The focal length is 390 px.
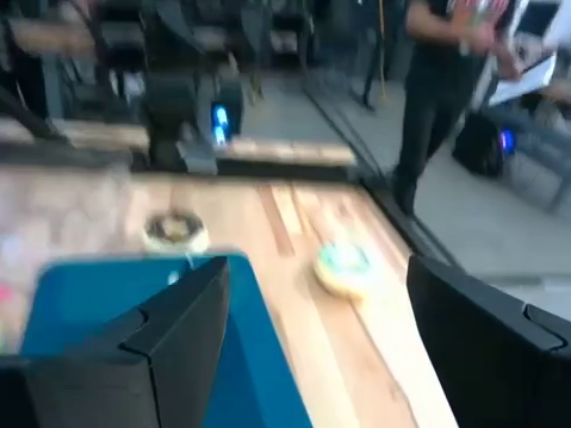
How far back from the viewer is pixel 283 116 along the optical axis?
380.7 cm

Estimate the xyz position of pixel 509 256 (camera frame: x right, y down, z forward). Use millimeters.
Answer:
(1358, 259, 2311)

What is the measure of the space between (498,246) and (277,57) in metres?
2.464

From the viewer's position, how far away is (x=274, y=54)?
0.365m

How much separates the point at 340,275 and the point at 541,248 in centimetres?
256.3

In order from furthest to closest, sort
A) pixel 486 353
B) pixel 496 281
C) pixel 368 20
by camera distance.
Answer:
1. pixel 368 20
2. pixel 496 281
3. pixel 486 353

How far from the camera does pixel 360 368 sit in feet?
1.265

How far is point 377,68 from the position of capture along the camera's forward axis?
478.9 centimetres

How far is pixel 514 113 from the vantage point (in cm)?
335.6

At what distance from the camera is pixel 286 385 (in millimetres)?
282

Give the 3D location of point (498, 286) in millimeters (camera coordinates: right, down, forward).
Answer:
(1140, 387, 2040)

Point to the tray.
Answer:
[91,321]

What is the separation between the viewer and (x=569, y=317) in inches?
75.15

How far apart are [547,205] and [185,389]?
3.677m

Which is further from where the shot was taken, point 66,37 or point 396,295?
point 66,37

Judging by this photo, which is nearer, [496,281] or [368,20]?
[496,281]

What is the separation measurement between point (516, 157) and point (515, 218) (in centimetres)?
91.2

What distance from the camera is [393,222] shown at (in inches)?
25.35
